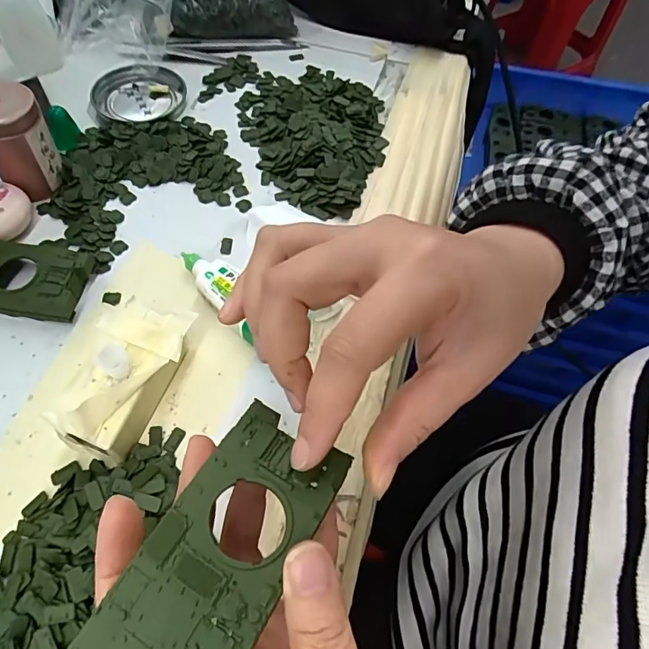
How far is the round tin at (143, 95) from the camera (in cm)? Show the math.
Opposite edges: (89, 99), (187, 90)
True span ≈ 8.5 cm
Span in the image = √((187 − 89)² + (99 − 90)²) = 98 px
Focal length ≈ 460 px
Distance = focal length × true span / span in the image = 460 × 8.5 / 98 = 39.9 cm
